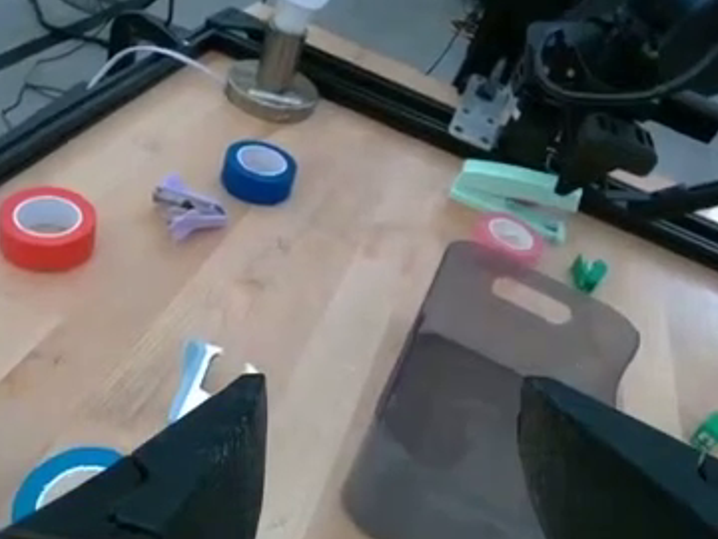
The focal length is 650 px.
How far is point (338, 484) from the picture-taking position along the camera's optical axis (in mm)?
370

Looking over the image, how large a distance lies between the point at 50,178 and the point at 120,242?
84mm

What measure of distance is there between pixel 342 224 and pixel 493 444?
0.736ft

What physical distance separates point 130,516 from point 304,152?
1.901 feet

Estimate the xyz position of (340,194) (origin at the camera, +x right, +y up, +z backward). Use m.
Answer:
(-0.018, 0.067, -0.588)

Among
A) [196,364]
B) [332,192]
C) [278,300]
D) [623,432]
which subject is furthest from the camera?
[332,192]

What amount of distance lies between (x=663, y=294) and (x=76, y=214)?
53.0 cm

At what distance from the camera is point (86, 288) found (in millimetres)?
416

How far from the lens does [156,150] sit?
550 millimetres

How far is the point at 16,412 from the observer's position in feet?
1.110

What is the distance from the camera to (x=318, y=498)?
0.359 m

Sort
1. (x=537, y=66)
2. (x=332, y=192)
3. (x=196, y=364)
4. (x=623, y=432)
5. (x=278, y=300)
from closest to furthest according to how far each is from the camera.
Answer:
(x=623, y=432), (x=196, y=364), (x=278, y=300), (x=537, y=66), (x=332, y=192)

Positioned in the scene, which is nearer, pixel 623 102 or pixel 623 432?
pixel 623 432

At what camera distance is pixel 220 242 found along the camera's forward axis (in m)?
0.492

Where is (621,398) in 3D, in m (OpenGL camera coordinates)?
(0.200, -0.099, -0.503)

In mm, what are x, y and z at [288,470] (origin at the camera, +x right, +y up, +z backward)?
(-41, -115, -367)

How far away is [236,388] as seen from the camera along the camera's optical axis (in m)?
0.098

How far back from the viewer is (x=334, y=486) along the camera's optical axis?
0.369 metres

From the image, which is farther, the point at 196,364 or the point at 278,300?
the point at 278,300

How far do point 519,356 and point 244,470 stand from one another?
0.414 m

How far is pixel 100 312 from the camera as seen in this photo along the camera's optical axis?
0.405 m

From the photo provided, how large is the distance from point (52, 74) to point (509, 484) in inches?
89.42

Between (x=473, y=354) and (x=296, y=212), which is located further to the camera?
(x=296, y=212)
